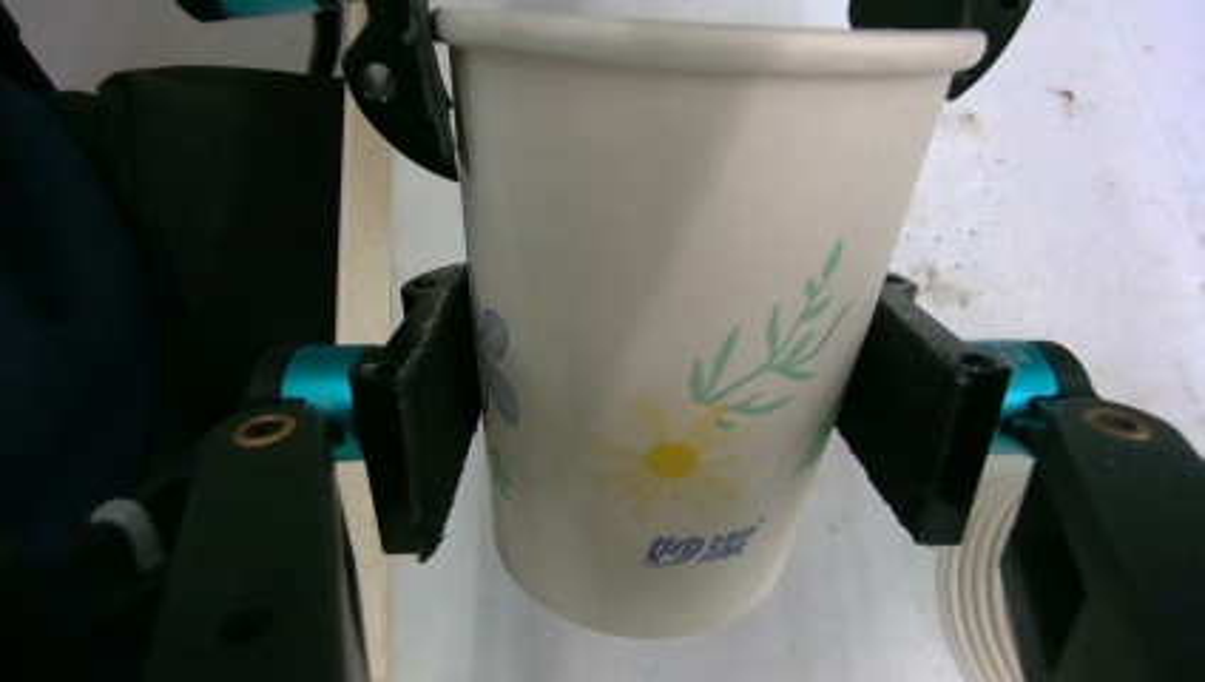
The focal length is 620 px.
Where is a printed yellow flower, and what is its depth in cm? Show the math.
Location: (663, 470)
Opposite edges: (591, 451), (730, 463)
Size in the image = sqrt((730 - 591)^2 + (463 - 451)^2) = 140 px
True size: about 1.8 cm
Depth = focal length * true size / size in the image = 620 * 1.8 / 140 = 8.0 cm
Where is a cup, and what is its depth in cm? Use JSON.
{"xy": [692, 154], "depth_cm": 5.8}
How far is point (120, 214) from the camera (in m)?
0.273
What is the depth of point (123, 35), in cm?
92.6
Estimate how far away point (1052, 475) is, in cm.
6.1
